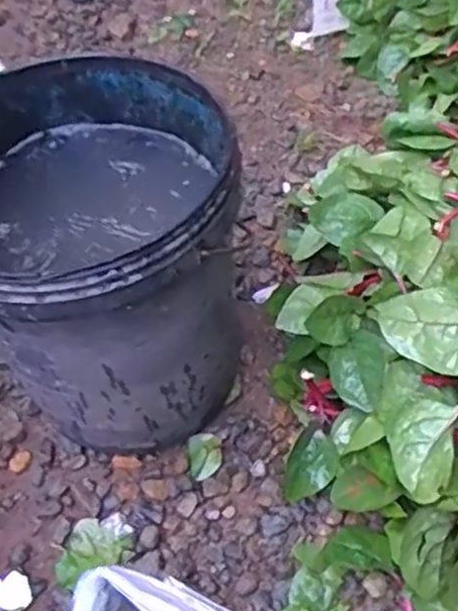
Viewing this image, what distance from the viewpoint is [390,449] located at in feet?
2.19

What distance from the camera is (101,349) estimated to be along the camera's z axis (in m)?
0.64

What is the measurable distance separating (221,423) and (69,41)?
2.969 feet

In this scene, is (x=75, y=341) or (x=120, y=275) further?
(x=75, y=341)

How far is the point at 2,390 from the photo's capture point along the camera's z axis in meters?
0.93

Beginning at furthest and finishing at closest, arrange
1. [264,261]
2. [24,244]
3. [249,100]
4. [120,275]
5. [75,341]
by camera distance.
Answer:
[249,100], [264,261], [24,244], [75,341], [120,275]

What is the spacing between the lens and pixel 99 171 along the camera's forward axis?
2.491 ft

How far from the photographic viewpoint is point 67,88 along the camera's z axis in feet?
2.43

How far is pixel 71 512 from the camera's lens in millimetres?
825

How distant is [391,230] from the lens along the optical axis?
32.90 inches

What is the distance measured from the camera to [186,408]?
2.557 feet

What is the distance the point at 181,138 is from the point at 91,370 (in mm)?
279

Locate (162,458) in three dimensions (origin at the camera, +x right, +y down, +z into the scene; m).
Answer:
(-0.082, 0.191, 0.851)

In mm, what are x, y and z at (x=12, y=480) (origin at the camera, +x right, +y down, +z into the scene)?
(-270, 220, 864)

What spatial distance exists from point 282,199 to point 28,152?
435 mm

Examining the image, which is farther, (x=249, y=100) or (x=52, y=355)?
(x=249, y=100)

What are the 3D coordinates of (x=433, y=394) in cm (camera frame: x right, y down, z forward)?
(21.2, 9.3, 69.8)

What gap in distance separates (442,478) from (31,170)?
1.782ft

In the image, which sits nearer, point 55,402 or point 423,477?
point 423,477

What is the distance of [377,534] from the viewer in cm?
74.6

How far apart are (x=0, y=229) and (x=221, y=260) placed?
0.23 m

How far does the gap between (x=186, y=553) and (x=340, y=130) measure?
73.2 cm

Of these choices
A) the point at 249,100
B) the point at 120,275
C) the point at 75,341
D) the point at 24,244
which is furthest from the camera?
the point at 249,100
